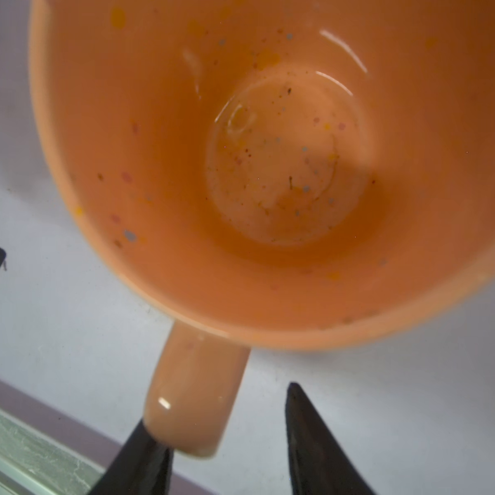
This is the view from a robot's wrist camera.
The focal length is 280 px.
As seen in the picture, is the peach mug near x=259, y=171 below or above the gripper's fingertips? Above.
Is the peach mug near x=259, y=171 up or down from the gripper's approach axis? Up.
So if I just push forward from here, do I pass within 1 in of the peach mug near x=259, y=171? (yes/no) No.
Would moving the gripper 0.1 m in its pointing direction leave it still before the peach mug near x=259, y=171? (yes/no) No.
